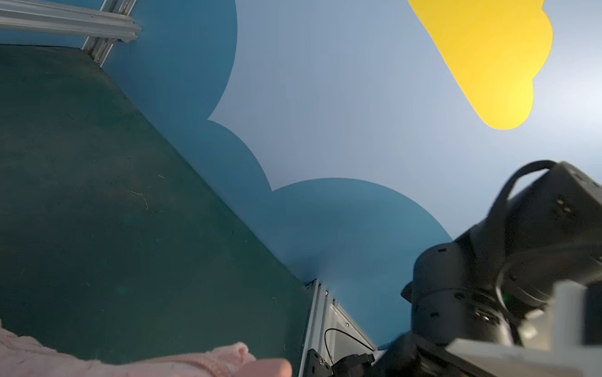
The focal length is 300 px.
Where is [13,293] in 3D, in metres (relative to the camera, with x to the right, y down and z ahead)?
(-0.298, 0.101, 0.285)

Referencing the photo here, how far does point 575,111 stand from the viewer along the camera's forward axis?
0.586 m

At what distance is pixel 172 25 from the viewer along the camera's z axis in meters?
0.620

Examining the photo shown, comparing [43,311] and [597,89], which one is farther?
[597,89]

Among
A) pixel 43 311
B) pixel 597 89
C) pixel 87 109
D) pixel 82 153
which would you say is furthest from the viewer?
pixel 597 89

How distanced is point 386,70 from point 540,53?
0.249m

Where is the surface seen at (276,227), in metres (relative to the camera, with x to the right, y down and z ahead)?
(-0.063, 0.093, 0.738)

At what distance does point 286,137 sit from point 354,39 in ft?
0.703

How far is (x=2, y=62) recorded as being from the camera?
432 mm

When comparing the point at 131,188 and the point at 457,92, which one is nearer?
the point at 131,188

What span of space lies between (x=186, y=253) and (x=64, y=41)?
43.6cm

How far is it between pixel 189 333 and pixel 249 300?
0.151m

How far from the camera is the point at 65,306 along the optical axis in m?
0.315

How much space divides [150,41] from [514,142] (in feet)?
2.457

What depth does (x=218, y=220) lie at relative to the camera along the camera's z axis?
612 mm

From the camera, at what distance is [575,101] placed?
58.0 cm

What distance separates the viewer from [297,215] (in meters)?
0.722

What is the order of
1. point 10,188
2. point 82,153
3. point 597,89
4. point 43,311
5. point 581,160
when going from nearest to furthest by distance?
point 43,311 < point 10,188 < point 82,153 < point 597,89 < point 581,160

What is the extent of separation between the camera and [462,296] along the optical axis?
0.702ft

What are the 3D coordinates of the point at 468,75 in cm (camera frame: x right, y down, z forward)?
(30.1, -18.7, 59.3)

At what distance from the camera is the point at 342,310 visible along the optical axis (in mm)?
793

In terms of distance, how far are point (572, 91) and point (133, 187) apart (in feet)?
2.525

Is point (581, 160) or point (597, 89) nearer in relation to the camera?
point (597, 89)
